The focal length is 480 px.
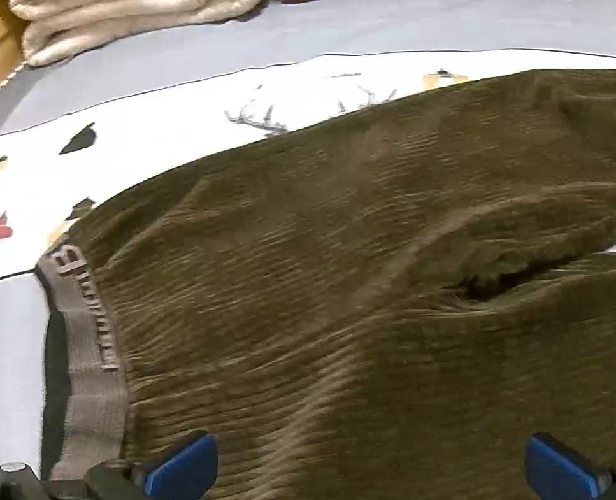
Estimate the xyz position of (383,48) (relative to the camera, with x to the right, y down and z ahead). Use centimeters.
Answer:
(8.9, -26.6, 57.6)

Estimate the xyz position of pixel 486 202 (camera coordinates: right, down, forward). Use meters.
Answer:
(0.128, -0.037, 0.328)

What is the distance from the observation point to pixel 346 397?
0.781ft

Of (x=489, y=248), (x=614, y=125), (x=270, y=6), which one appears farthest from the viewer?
(x=270, y=6)

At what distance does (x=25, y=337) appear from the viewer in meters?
0.34

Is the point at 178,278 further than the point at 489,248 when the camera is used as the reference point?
Yes

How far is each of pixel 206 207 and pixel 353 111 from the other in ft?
0.57

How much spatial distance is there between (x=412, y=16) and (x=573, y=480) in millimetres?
707

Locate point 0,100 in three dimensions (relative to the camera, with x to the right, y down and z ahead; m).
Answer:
(-0.620, -0.319, 0.770)

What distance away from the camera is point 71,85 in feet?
2.33

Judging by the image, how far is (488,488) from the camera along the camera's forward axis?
0.647 ft

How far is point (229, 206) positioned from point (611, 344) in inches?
11.14

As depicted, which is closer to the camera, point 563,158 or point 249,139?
point 563,158

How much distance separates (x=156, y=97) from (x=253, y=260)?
0.38 m

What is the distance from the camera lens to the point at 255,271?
0.32 metres

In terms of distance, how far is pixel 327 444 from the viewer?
22.3 centimetres

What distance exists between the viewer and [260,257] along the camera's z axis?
12.75 inches

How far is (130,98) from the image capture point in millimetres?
605

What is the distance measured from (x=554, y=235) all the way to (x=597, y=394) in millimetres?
116

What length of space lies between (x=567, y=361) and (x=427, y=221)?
0.14m

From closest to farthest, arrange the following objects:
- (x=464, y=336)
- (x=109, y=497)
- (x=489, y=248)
(x=109, y=497)
(x=464, y=336)
(x=489, y=248)

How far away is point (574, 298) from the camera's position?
0.24 m

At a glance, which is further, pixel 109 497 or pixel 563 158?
pixel 563 158
